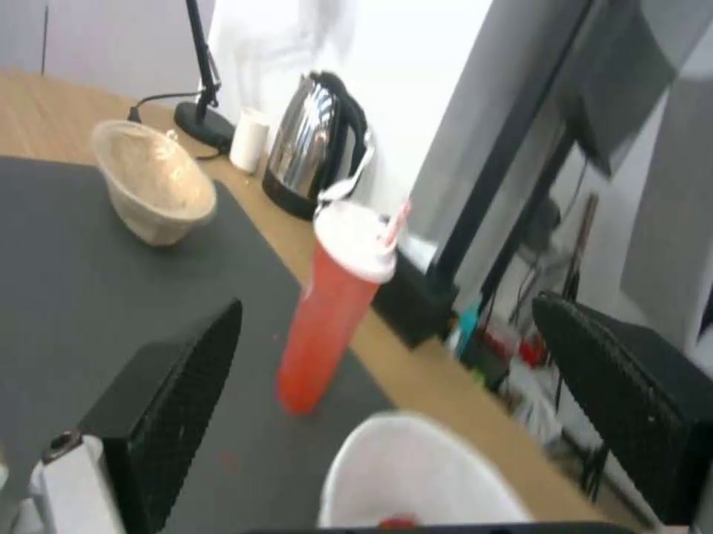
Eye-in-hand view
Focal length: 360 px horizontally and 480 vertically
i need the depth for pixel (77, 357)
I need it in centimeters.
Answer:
34.0
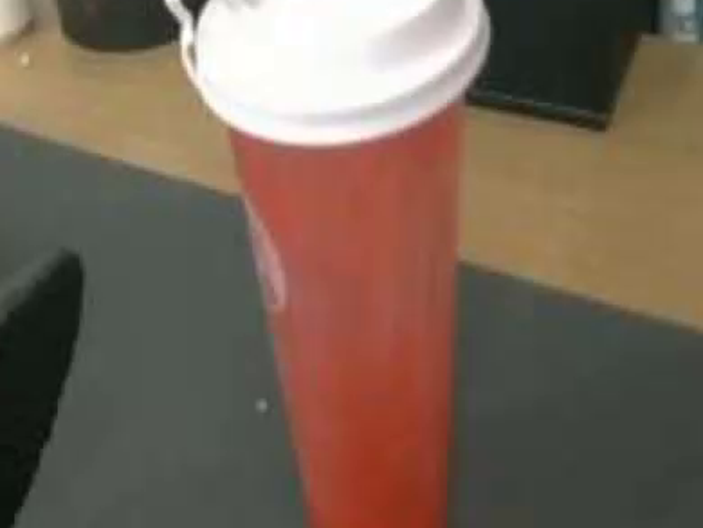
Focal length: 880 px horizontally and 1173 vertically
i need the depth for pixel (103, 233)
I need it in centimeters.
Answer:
53.4
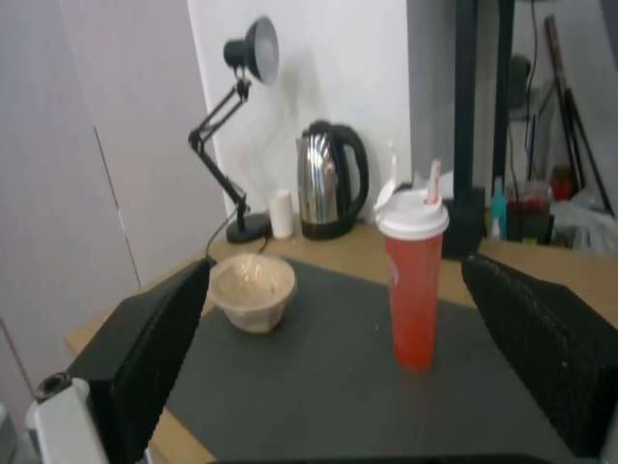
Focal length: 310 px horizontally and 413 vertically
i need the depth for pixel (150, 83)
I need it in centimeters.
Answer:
115.9
